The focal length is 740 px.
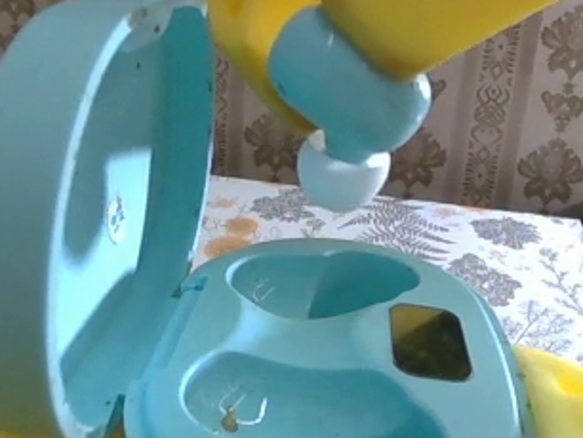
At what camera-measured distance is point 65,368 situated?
69mm

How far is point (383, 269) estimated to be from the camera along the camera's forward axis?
0.329ft

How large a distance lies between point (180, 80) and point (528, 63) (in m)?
0.66

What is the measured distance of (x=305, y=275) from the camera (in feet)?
0.33

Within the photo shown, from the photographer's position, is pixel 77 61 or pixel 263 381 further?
pixel 263 381

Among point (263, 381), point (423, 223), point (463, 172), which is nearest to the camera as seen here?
point (263, 381)

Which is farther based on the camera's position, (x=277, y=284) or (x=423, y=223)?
(x=423, y=223)

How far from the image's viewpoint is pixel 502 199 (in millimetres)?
756

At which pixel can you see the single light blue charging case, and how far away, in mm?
[334, 433], 72 mm

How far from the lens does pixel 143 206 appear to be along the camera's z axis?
0.309 ft

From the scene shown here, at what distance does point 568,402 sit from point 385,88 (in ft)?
0.13

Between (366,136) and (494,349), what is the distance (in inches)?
1.12

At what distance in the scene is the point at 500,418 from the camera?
0.225 ft

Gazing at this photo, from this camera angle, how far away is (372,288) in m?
0.10

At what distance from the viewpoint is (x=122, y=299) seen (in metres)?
0.09

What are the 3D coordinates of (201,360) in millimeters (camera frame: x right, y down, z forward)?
(-9, 14, 75)

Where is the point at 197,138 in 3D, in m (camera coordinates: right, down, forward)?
(-0.013, -0.011, 0.100)

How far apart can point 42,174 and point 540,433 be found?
0.05m
